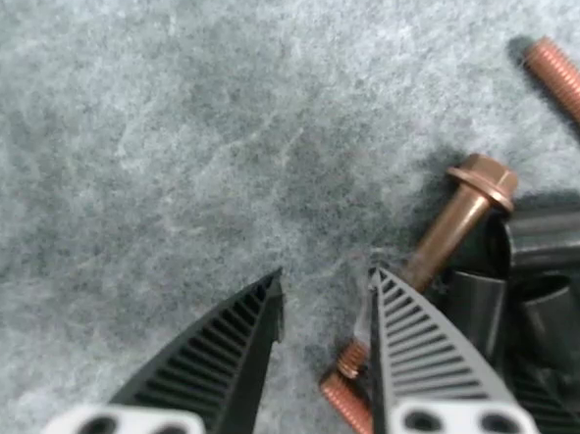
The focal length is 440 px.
From the lens, the spot at pixel (x=206, y=286) is about 136 mm away.
The spot at pixel (x=325, y=260) has a depth from the camera of 134 mm.
The spot at pixel (x=418, y=99) has a depth from the camera of 131 mm.
The range from the camera to the spot at pixel (x=449, y=26) is 131 mm.
The spot at pixel (x=96, y=346) sits 138 mm from the camera.
A straight line from the spot at pixel (x=313, y=173) to the spot at pixel (x=96, y=346) would be 85 mm long.
